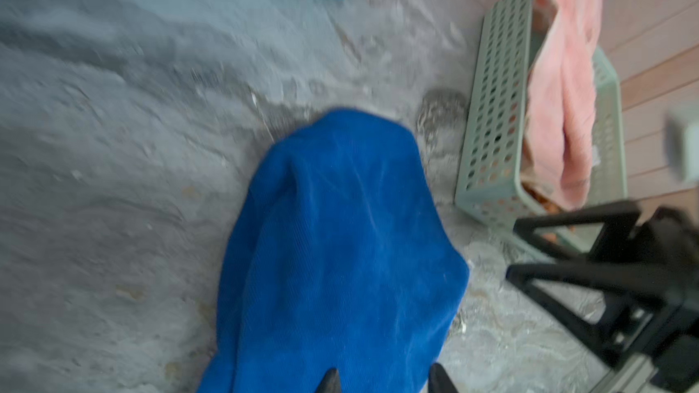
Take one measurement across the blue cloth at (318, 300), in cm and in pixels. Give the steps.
Real size ~ 18.6 cm
Edges: (222, 273), (445, 337)
Apparent size = sqrt((445 - 222)**2 + (337 - 273)**2) = 232 px
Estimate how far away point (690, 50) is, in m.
0.52
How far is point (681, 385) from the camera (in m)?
0.15
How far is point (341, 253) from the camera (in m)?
0.18
